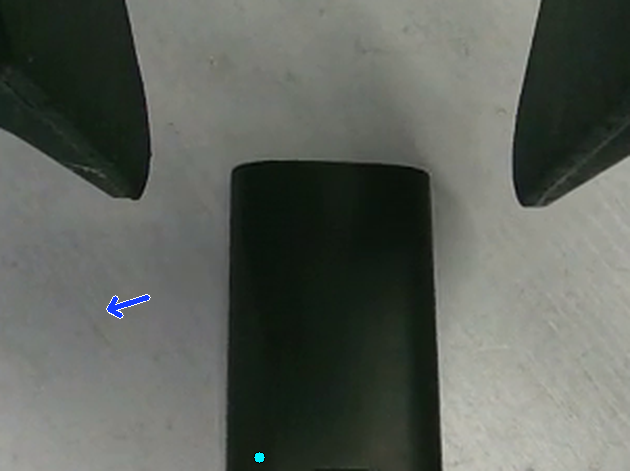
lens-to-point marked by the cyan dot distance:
0.143 metres
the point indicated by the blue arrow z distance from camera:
0.154 metres
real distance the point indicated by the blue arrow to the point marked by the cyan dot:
0.040 metres
